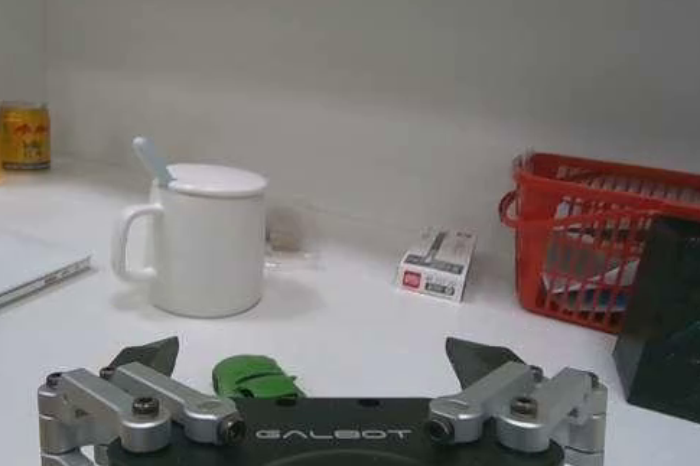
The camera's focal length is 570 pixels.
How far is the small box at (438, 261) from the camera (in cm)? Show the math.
Real size ~ 5.6 cm
Edge pixels: (406, 254), (468, 268)
Apparent size = sqrt((468 - 406)**2 + (268 - 254)**2) = 64 px
Distance from the camera = focal length * real size / apparent size = 570 * 5.6 / 64 = 49.9 cm
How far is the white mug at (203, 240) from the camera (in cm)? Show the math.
Real size ~ 10.9 cm
Edge pixels: (113, 238), (264, 242)
Apparent size = sqrt((264 - 113)**2 + (242 - 238)**2) = 151 px
Distance from the camera = focal length * real size / apparent size = 570 * 10.9 / 151 = 41.1 cm
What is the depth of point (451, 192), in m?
0.64
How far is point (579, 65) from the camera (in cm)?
55.5
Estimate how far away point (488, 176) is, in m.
0.62
